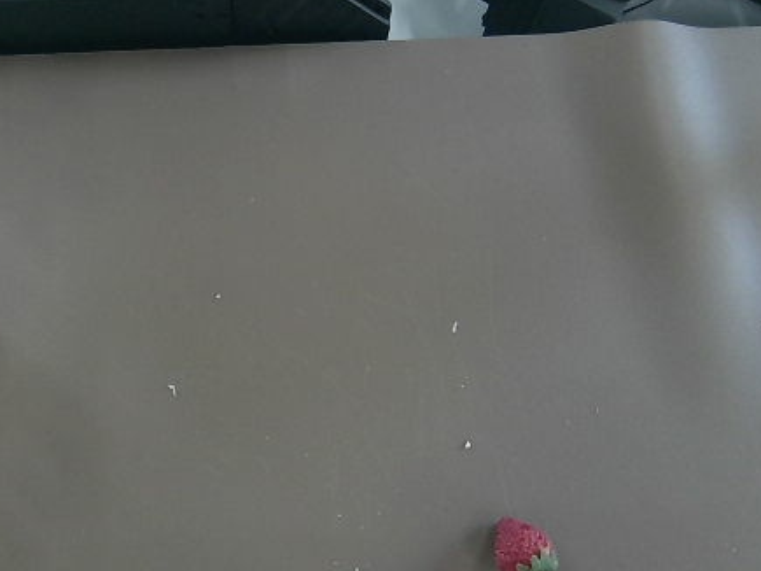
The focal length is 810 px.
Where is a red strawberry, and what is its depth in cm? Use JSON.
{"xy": [522, 545], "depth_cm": 44.0}
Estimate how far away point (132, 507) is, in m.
0.470
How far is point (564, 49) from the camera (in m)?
0.554
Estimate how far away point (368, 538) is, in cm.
46.5
